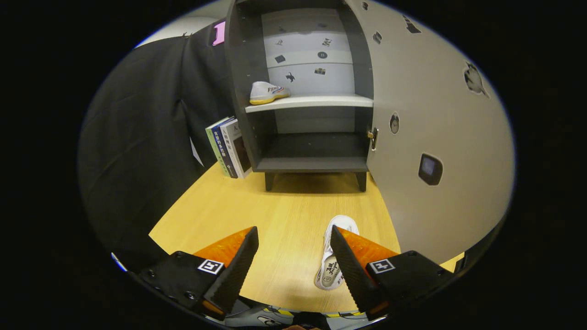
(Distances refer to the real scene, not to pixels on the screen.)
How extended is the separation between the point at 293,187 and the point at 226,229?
0.245 m

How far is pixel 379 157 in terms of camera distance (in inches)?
11.00

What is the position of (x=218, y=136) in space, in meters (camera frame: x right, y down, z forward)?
(-0.264, -0.131, 0.442)

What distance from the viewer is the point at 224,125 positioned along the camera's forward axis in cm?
43.0

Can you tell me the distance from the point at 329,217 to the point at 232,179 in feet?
1.252

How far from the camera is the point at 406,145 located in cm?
18.1

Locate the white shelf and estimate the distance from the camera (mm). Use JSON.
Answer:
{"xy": [316, 101], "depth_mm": 305}

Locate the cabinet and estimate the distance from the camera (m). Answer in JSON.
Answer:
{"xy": [302, 82], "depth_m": 0.492}

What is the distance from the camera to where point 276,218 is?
0.361 metres

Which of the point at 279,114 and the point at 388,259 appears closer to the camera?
the point at 388,259

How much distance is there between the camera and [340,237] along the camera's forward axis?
0.372 feet

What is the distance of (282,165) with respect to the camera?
384 mm

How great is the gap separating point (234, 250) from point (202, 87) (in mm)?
910

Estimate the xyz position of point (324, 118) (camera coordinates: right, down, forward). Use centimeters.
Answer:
(10.8, -23.4, 55.1)

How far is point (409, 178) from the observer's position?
0.579 ft

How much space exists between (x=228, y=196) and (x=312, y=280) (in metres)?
0.378

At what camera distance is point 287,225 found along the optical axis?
0.338 meters

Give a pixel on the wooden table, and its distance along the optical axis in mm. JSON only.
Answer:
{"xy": [275, 215], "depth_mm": 370}

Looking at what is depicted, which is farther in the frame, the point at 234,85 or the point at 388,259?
the point at 234,85

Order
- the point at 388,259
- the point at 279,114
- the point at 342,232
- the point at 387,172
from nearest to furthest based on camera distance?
1. the point at 388,259
2. the point at 342,232
3. the point at 387,172
4. the point at 279,114
